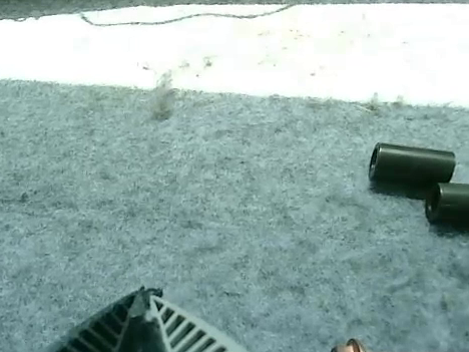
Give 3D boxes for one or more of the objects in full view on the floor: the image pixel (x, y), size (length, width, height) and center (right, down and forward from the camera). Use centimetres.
1. black cylindrical tube: [419, 166], [3.6, 1.4, 1.6], [8.3, -0.2, 23.7] cm

